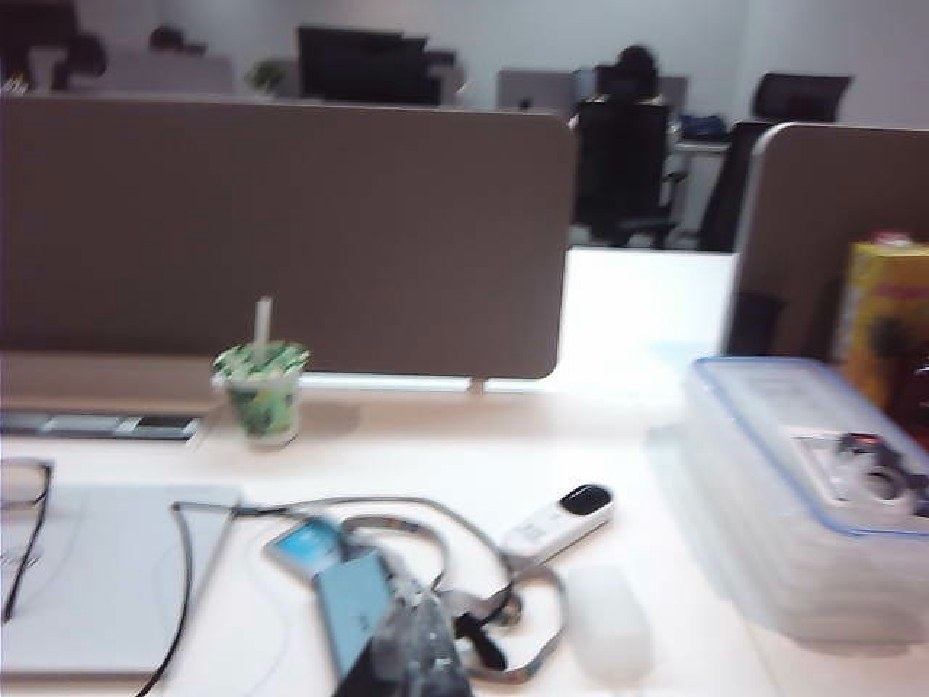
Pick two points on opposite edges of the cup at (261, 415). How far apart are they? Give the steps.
Real span ≈ 9.2 cm
Edge pixels: (261, 360), (261, 445)
Span in pixels = 445 − 360 = 85 px
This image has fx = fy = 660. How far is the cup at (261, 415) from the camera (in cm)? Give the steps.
Distance from the camera = focal length × real span / span in pixels = 660 × 9.2 / 85 = 71.4 cm
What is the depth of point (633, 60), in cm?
337.3
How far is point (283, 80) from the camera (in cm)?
383.4
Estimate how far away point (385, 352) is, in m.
0.819
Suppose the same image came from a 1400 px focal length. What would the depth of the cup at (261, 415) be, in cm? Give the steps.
Distance from the camera = focal length × real span / span in pixels = 1400 × 9.2 / 85 = 151.5 cm
